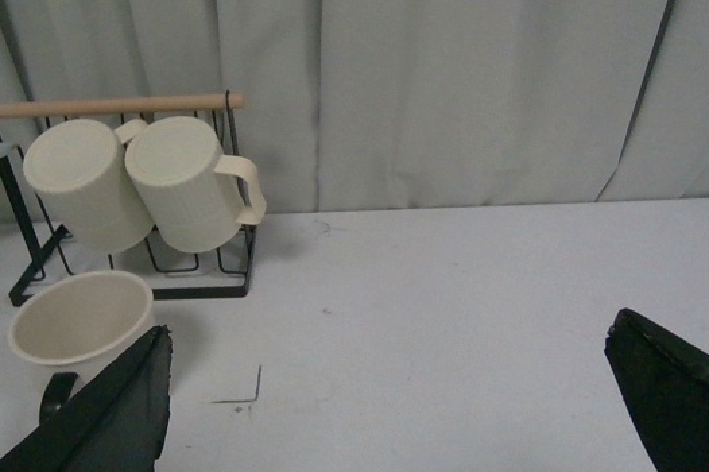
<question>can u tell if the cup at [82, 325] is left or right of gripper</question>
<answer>I'm going with left.</answer>
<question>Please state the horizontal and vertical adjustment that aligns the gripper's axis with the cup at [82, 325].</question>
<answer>Go 20cm to the left and 22cm down.</answer>
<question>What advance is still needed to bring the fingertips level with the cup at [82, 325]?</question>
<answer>24cm more.</answer>
